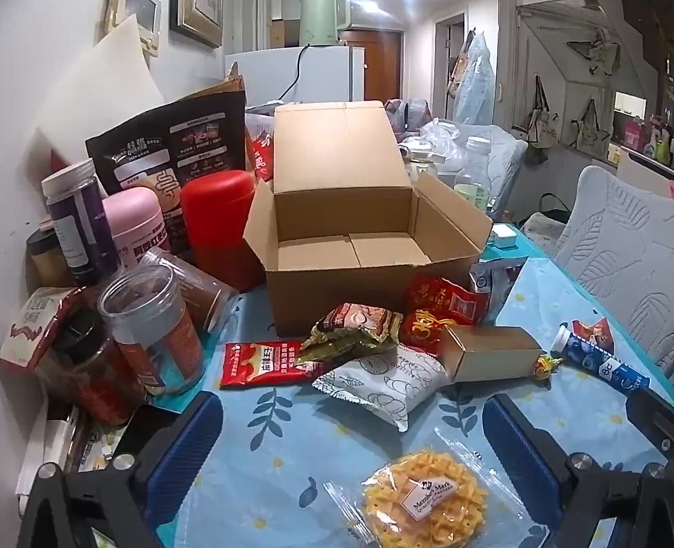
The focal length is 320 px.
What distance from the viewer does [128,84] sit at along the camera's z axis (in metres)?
0.399

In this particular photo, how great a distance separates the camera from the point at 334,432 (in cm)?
24.0

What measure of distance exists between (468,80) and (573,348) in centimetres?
232.1

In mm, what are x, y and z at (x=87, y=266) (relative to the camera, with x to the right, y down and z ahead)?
(-239, -13, 233)

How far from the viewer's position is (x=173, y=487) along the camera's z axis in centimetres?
6.4

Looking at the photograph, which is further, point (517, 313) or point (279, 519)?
point (517, 313)

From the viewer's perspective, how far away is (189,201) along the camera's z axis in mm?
348

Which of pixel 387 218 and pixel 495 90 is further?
pixel 495 90

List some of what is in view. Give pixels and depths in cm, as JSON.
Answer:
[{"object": "open cardboard box", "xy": [345, 247], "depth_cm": 50.1}, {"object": "red flat packet", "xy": [268, 363], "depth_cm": 29.7}, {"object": "small gold carton", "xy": [493, 354], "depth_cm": 25.1}, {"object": "small wrapped sweet", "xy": [546, 365], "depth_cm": 26.0}, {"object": "blue flowered tablecloth", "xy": [268, 469], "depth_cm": 20.8}, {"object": "white patterned packet", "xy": [386, 380], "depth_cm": 23.8}]

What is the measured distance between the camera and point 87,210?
218mm

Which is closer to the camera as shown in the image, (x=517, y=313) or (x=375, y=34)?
(x=517, y=313)

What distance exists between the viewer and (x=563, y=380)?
0.264 metres

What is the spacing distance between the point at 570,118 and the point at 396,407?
2641 millimetres

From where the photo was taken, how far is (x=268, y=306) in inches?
15.30

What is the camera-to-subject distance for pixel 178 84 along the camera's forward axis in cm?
70.8

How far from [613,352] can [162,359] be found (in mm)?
506

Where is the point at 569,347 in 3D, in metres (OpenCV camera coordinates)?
(0.261, 0.077, 0.277)

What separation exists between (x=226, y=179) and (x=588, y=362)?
0.476 m
